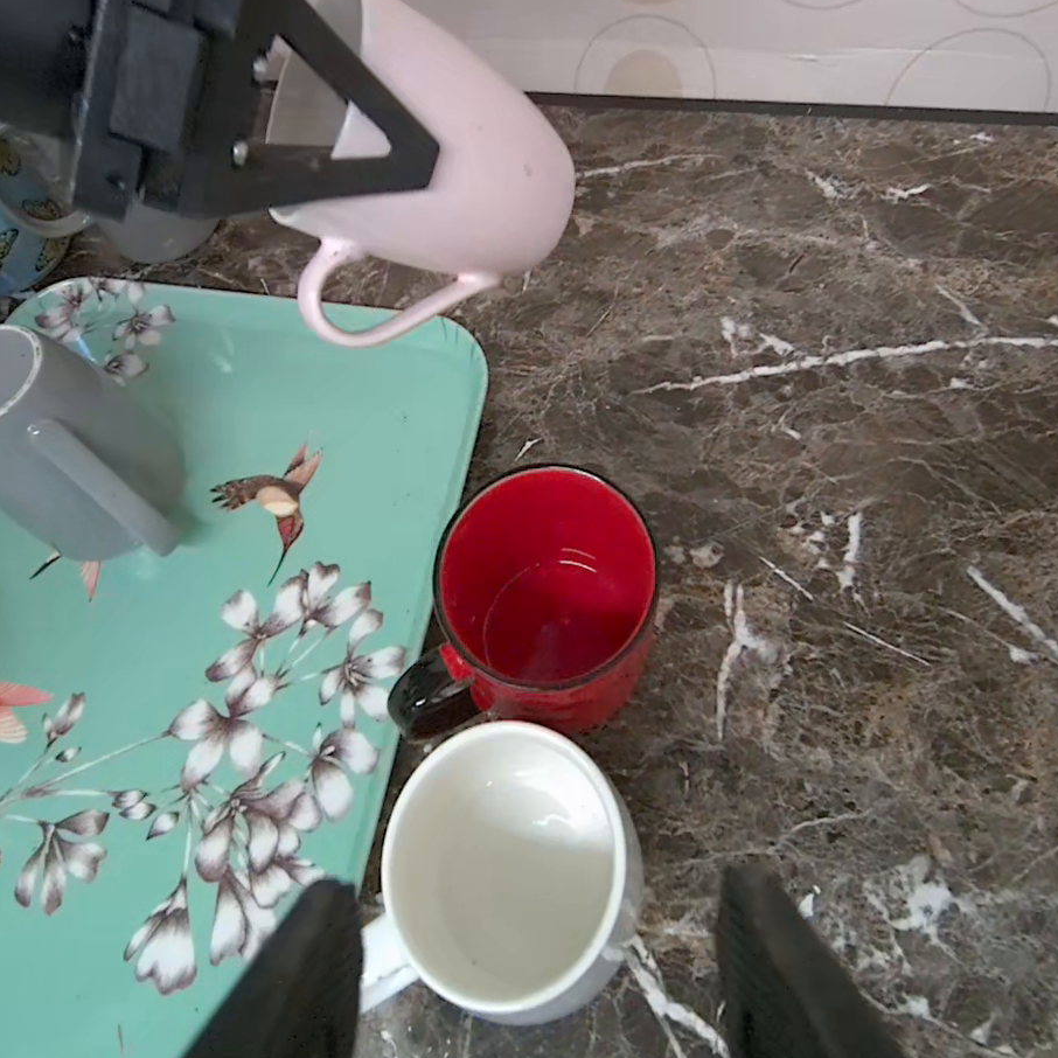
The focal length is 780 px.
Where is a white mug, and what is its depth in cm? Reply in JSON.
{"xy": [513, 854], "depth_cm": 26.6}
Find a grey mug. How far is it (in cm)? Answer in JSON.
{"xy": [54, 439], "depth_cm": 34.4}
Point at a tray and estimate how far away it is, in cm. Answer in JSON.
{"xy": [179, 756], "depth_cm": 36.2}
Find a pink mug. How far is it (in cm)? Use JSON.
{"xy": [474, 225], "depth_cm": 28.6}
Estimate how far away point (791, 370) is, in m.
0.437
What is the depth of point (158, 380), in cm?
46.8
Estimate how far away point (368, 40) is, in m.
0.255
